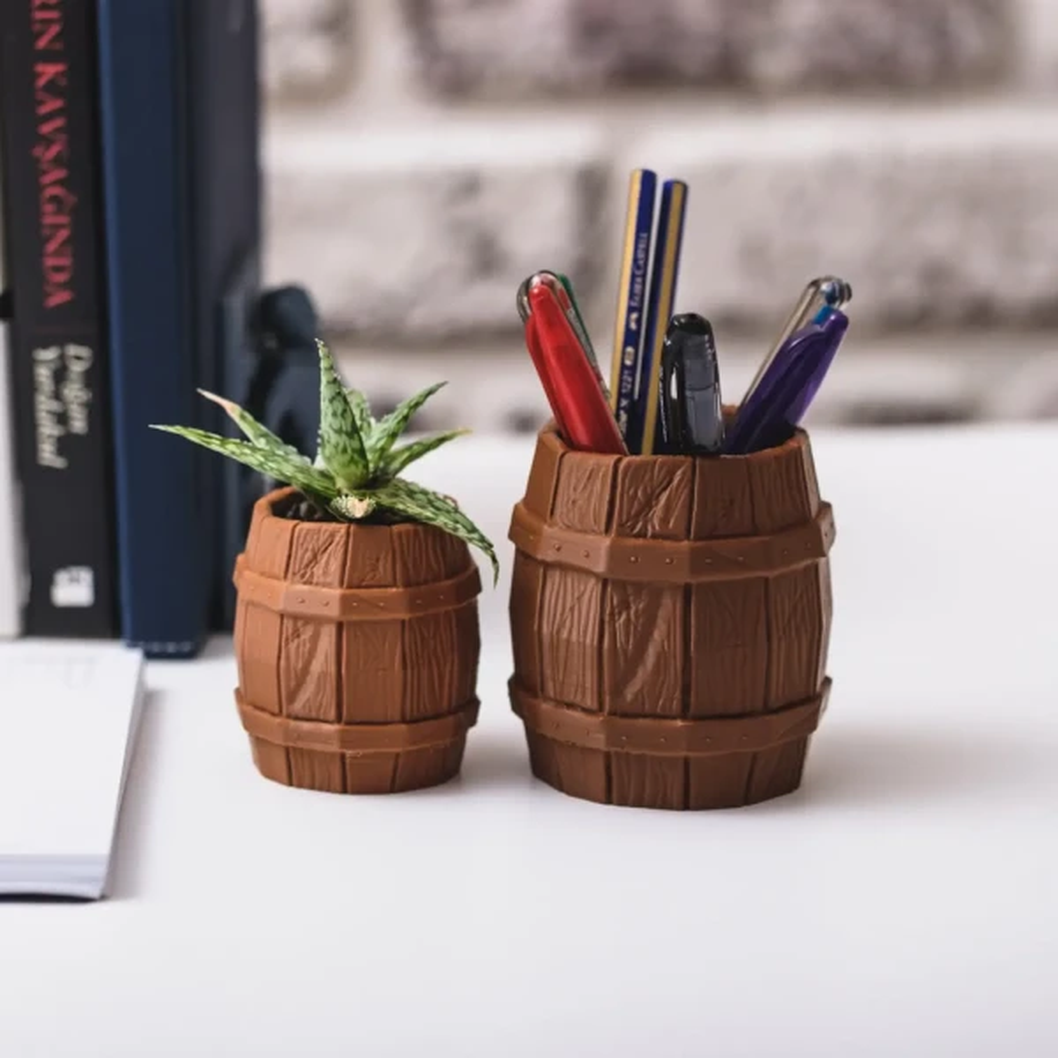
- What is the depth value of the purple pen at (787, 387)?
1. 1.639 m 2. 0.820 m
- 2
- How far apart are the purple pen at (787, 387) and the black pen at (690, 388) in real space, point to point?
1. 0.022 m 2. 0.048 m 3. 0.015 m 4. 0.033 m
- 4
- Give me the depth of the brown plastic barrel planter at (672, 625).
1. 0.807 m 2. 0.568 m
- 1
